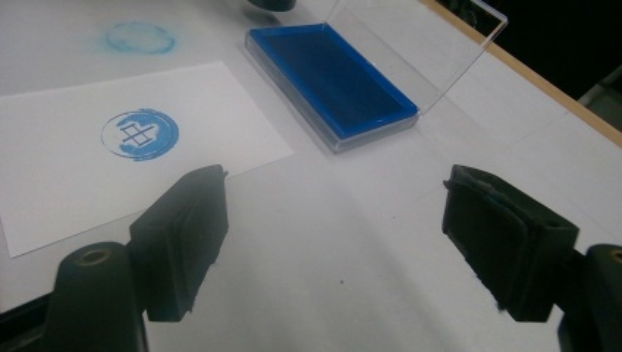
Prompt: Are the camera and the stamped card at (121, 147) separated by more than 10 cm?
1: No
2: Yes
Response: 2

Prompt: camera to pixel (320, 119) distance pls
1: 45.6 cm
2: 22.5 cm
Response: 2

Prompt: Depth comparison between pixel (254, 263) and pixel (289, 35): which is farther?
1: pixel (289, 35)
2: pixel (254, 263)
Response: 1

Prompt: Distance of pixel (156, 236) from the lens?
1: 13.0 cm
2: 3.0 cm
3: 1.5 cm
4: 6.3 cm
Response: 4

